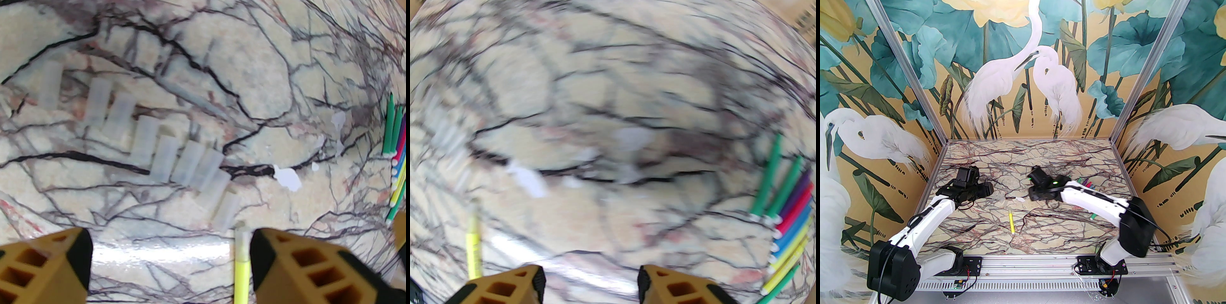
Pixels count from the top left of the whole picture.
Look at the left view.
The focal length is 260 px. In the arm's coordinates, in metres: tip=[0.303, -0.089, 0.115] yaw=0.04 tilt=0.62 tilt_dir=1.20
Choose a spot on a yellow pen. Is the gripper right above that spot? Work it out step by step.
Yellow pen: pixel (240, 273)
Going straight down, the gripper lands at: (120, 184)
Gap right in the picture ≈ 0.112 m
Gap up in the picture ≈ -0.102 m
Picture right, in the arm's axes = (cos(yaw), sin(yaw)) = (cos(0.04), sin(0.04)) = (0.999, 0.040)
Picture up, in the arm's axes = (-sin(yaw), cos(yaw)) = (-0.040, 0.999)
Move = gap right × picture right + gap up × picture up = 0.112 × (0.999, 0.040) + (-0.102) × (-0.040, 0.999) = (0.116, -0.097) m
Target = tip + move = (0.303, -0.089) + (0.116, -0.097) = (0.419, -0.186) m
Distance to move = √(0.116² + (-0.097)²) = 0.151 m
Lined up (within 0.02 m)? 0.151 ≥ 0.02, so no
